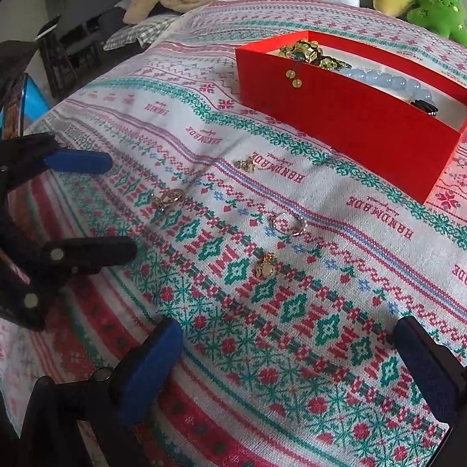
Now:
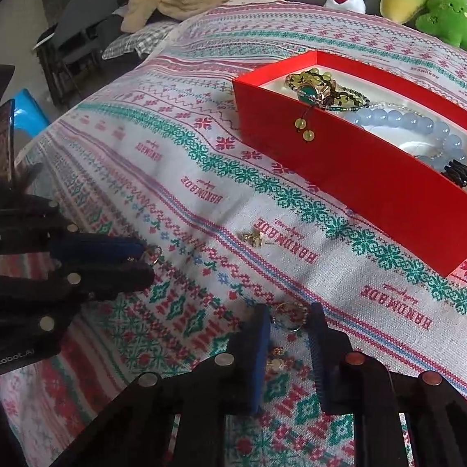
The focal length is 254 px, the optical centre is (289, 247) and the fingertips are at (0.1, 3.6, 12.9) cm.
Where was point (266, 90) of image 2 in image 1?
[262, 53]
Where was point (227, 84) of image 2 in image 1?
[228, 60]
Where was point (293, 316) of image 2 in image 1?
[283, 226]
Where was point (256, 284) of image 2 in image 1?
[249, 198]
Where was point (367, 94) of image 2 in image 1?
[350, 63]
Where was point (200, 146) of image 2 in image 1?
[204, 105]
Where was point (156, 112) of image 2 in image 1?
[165, 81]
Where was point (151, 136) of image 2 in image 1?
[160, 98]
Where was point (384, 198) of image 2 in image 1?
[362, 136]
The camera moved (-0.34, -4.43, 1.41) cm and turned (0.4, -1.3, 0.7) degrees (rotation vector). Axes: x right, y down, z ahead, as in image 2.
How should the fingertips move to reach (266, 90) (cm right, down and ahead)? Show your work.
Match in image 1: (262, 53)
Lens distortion: too large to triangulate
Depth ≈ 12.9 cm
Right of the camera ≈ -1.4 cm
Down from the camera ≈ -9.3 cm
From the fingertips = (right, down, depth) - fingertips = (-1.4, -9.3, 12.9) - (0.1, 3.6, 12.9) = (-1.5, -12.9, 0.0) cm
Between the fingers? no
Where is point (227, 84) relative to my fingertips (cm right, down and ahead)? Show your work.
Match in image 1: (228, 60)
Lens distortion: too large to triangulate
Depth ≈ 21.6 cm
Right of the camera ≈ -6.4 cm
Down from the camera ≈ -16.6 cm
From the fingertips = (right, down, depth) - fingertips = (-6.4, -16.6, 21.6) - (0.1, 3.6, 12.9) = (-6.5, -20.2, 8.7) cm
Between the fingers? no
